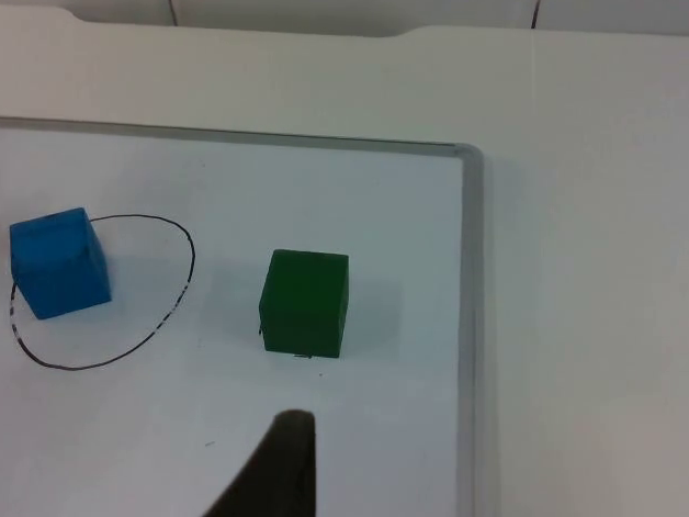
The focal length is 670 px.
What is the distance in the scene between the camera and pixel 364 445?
0.39 meters

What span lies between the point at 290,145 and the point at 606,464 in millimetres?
356

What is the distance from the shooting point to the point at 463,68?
25.94 inches

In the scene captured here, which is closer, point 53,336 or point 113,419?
point 113,419

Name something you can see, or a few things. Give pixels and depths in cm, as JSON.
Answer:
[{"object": "green cube", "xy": [304, 302], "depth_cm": 39.4}, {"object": "circle", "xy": [191, 269], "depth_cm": 48.5}]

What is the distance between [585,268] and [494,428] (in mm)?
150

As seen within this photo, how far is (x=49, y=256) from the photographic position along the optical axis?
1.404 feet

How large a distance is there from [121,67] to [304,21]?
0.672 ft

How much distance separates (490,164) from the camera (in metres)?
0.56

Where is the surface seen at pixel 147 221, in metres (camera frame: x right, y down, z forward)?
(-0.153, -0.029, 0.521)

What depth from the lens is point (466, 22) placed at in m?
0.72

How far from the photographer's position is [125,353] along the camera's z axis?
435 millimetres

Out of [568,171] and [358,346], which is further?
[568,171]

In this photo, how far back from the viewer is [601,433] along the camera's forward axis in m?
0.39

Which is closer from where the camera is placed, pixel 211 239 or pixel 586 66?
pixel 211 239

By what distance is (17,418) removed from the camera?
0.41 metres

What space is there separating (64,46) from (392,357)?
512 millimetres

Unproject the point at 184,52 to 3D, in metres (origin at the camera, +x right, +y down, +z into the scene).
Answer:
(-0.163, -0.211, 0.693)
